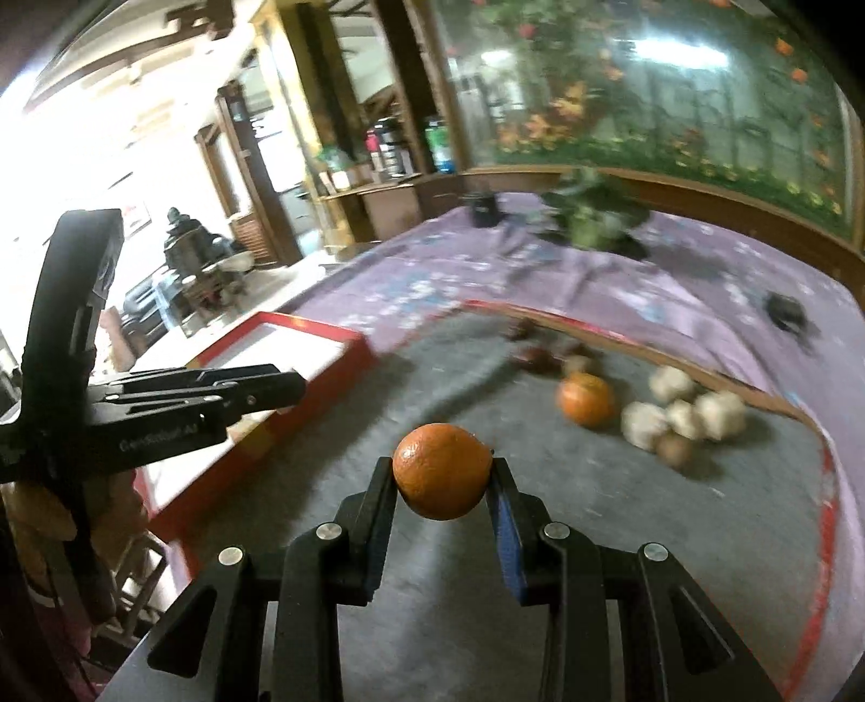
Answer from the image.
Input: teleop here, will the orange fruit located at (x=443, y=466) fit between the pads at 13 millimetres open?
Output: no
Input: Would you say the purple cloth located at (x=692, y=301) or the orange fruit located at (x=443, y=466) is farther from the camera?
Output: purple cloth
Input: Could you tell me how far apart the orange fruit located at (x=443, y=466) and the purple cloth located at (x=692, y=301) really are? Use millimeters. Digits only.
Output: 312
